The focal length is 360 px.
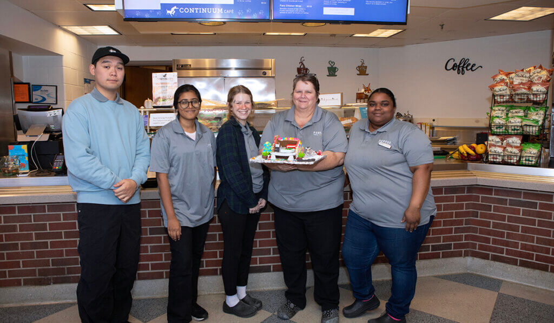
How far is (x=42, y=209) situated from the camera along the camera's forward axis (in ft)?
8.63

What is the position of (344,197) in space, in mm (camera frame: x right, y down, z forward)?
(555, 299, 2951)

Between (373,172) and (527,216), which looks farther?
(527,216)

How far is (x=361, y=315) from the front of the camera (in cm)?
253

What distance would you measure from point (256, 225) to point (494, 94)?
2.37 metres

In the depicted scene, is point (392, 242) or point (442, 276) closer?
point (392, 242)

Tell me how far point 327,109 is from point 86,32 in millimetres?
4532

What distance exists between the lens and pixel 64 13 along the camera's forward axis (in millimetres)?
4734

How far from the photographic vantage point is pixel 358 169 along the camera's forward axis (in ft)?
7.31

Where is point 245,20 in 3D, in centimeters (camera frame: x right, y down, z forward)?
(-25, -112, 286)

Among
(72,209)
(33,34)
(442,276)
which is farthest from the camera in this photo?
(33,34)

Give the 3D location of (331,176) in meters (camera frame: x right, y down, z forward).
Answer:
(0.34, 0.10, 2.26)

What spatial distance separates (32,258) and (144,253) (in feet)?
2.62

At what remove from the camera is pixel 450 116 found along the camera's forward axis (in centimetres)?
661

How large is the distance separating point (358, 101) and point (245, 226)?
11.6 feet

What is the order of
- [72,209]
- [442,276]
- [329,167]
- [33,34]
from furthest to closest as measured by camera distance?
[33,34] > [442,276] > [72,209] > [329,167]

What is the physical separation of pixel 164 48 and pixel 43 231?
16.3ft

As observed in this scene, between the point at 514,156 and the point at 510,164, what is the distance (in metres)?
0.08

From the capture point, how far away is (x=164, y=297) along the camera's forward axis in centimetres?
281

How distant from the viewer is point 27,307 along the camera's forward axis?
265 centimetres

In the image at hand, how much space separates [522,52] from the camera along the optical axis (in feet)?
19.5

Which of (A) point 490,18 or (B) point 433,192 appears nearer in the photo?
(B) point 433,192

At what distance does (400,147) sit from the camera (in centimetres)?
211
